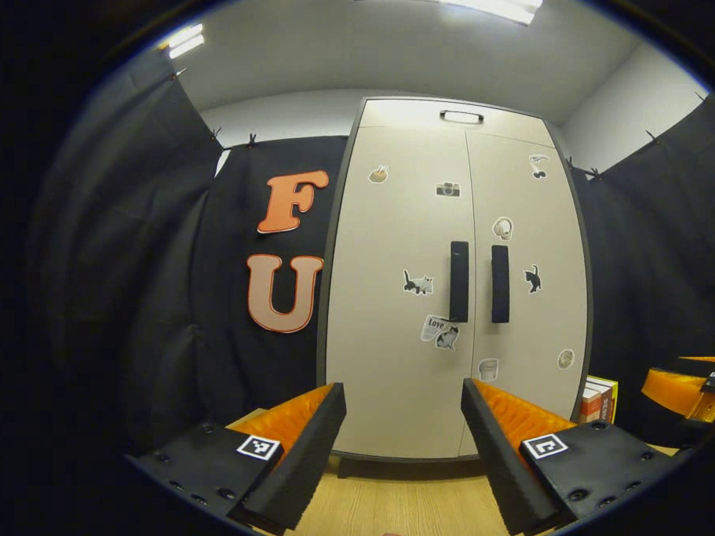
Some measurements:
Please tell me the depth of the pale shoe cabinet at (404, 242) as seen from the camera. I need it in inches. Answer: About 17.3 inches from the camera.
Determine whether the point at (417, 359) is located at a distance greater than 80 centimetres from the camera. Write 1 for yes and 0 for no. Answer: 0
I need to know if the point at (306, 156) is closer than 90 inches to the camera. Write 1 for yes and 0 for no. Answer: 1
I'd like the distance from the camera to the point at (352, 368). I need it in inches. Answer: About 16.1 inches.
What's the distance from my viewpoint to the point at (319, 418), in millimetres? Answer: 104 millimetres or so.
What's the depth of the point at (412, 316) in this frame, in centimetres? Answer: Maybe 40.8 centimetres.
